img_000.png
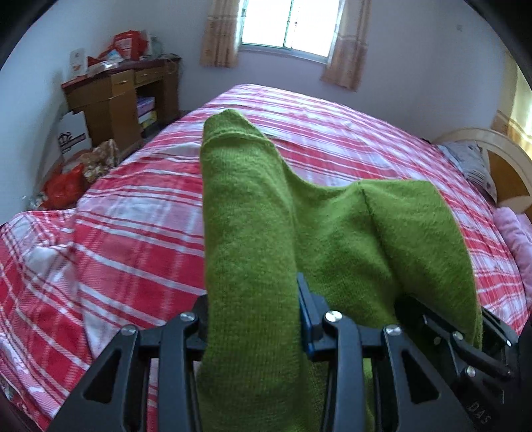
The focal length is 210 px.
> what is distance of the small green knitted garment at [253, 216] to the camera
98 millimeters
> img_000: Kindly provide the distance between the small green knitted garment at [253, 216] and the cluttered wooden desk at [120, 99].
1633 millimeters
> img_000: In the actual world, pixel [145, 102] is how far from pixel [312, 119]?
1592 millimeters
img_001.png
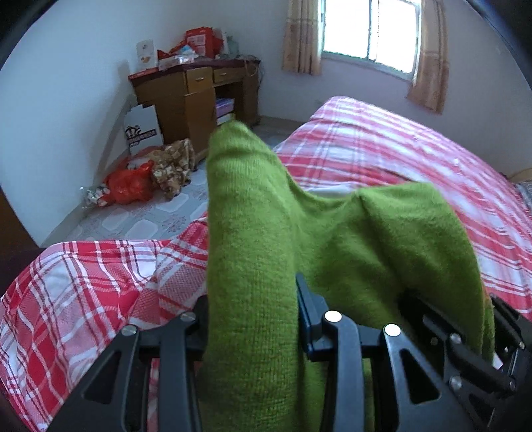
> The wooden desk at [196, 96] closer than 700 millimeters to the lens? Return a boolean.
False
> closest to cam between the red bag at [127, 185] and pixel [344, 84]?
The red bag at [127, 185]
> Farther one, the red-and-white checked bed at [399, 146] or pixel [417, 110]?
Pixel [417, 110]
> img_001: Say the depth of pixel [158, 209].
1096 millimeters
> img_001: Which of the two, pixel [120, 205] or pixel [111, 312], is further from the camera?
Pixel [120, 205]
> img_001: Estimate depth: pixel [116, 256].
227 millimeters
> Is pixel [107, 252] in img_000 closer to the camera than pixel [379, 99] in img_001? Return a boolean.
True
